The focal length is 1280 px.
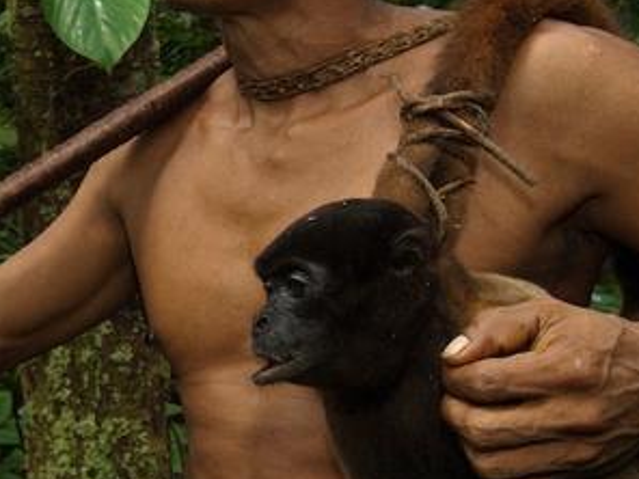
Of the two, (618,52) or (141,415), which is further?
(141,415)

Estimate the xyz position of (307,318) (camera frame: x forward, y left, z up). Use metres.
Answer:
(1.27, 0.01, -0.08)

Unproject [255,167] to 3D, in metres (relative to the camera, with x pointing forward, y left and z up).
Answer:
(1.67, 0.08, 0.09)

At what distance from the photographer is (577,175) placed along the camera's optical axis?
1.48 meters

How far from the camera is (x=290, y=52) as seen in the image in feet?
5.47

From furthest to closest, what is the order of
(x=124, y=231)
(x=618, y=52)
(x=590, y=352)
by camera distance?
(x=124, y=231) > (x=618, y=52) > (x=590, y=352)

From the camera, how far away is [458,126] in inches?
56.6

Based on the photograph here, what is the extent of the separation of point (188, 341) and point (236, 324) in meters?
0.09

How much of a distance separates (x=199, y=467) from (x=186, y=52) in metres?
1.53

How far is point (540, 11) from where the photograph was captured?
1534 mm

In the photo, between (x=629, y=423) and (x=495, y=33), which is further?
(x=495, y=33)

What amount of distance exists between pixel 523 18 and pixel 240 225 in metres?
0.44

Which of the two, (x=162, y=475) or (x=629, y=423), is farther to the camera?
(x=162, y=475)

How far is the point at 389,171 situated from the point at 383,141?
12 cm

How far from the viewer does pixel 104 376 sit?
240 centimetres

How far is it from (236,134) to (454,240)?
1.36 feet

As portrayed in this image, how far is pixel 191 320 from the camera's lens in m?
1.66

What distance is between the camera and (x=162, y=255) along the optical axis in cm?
171

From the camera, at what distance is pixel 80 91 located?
232 cm

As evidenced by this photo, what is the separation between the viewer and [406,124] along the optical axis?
1.47 metres

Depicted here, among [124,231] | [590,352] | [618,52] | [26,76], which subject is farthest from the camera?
[26,76]

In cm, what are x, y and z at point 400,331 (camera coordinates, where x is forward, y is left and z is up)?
(132, -8, -9)

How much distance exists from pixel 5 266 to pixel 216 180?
44 centimetres
